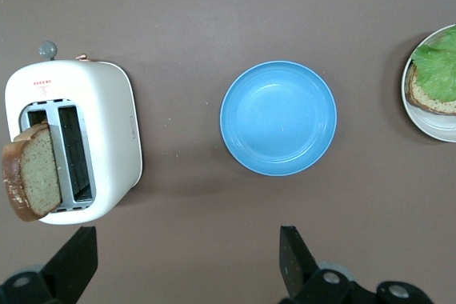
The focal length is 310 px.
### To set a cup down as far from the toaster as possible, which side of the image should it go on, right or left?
Right

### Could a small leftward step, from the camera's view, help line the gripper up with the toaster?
Yes

